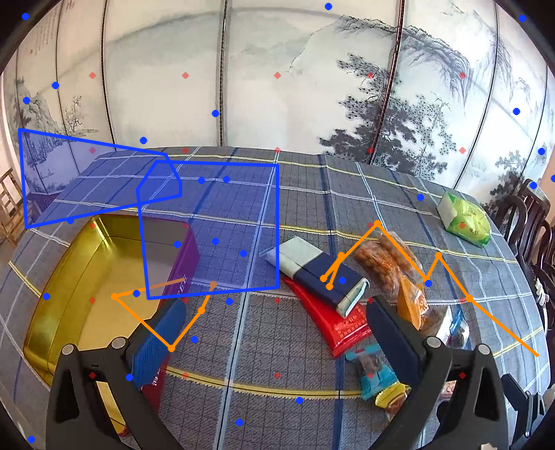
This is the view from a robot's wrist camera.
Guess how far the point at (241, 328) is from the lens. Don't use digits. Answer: twenty centimetres
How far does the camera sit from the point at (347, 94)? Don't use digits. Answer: fifty centimetres
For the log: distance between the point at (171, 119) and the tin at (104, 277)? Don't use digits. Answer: sixty-one centimetres
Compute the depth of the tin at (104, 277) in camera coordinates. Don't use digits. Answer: twenty-two centimetres
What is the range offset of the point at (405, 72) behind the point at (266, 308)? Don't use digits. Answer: nineteen centimetres
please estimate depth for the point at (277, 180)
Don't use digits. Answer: forty-one centimetres
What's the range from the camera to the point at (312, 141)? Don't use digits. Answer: sixty-three centimetres
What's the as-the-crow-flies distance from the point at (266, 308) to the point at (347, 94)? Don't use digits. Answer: sixty-one centimetres
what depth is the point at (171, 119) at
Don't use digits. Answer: fifty-nine centimetres
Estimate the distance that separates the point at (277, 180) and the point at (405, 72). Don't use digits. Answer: fifty-four centimetres
